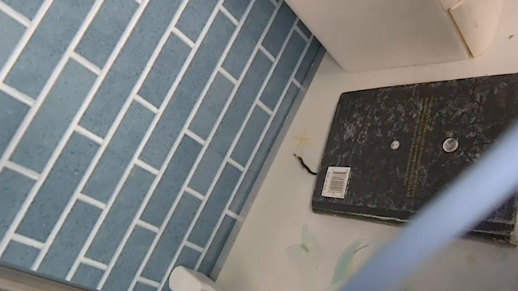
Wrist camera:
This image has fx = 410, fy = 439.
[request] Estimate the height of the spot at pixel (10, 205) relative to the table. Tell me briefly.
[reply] Its height is 26.2 cm.
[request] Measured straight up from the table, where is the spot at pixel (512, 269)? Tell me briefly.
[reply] Its height is 0.0 cm.
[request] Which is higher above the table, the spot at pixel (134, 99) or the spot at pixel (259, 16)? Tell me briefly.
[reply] The spot at pixel (134, 99) is higher.
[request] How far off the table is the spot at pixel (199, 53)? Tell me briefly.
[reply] It's 16.6 cm up.
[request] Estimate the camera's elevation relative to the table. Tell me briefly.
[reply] It's 38.9 cm up.
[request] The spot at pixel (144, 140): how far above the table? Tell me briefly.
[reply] It's 17.1 cm up.
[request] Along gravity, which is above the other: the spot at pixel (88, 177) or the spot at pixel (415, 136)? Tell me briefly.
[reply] It's the spot at pixel (88, 177).
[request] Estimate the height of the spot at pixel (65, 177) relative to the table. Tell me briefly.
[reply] Its height is 22.8 cm.
